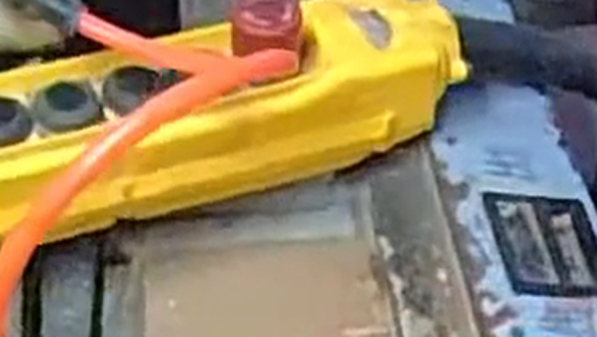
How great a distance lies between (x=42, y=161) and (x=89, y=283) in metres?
0.081

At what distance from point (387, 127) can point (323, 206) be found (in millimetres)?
64

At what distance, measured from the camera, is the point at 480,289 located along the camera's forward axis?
52.9cm

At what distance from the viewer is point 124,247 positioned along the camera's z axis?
0.596 m

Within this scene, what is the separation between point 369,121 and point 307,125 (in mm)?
29

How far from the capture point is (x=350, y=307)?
0.567 metres

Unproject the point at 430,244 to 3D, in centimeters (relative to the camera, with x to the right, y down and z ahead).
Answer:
(5.6, 3.2, 55.1)

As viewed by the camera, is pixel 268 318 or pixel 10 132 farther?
pixel 268 318

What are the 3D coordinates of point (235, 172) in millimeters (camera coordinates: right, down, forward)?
(-27, 2, 549)

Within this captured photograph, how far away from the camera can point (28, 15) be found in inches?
21.10

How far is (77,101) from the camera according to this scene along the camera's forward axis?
519 millimetres

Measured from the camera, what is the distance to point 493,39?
1.982ft

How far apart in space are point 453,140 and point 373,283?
0.075m

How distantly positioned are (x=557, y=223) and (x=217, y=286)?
0.152 m

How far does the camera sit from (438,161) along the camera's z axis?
58.5cm

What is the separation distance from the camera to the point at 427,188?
57.5 cm

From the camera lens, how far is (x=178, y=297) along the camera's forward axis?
0.571 m

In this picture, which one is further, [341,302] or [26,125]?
[341,302]

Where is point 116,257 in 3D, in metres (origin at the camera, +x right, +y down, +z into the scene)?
(-0.085, 0.042, 0.594)

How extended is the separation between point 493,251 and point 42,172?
0.620 ft
